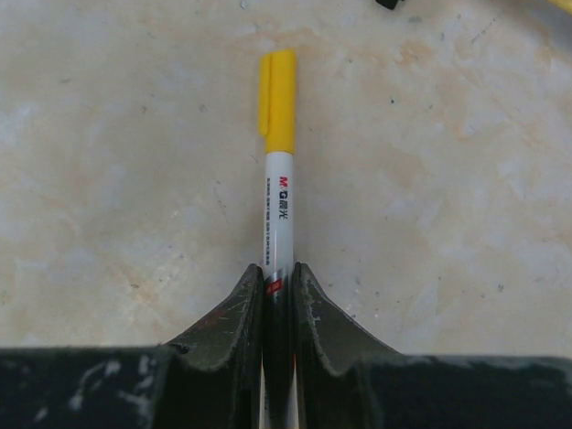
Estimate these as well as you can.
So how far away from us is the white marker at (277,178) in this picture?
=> It's 13.8 cm away.
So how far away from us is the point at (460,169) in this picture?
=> It's 16.6 cm away.
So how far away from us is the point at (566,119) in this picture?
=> It's 17.0 cm away.
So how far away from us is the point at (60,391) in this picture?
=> It's 3.2 cm away.
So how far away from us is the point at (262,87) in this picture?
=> It's 14.7 cm away.
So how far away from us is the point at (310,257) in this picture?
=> It's 16.0 cm away.
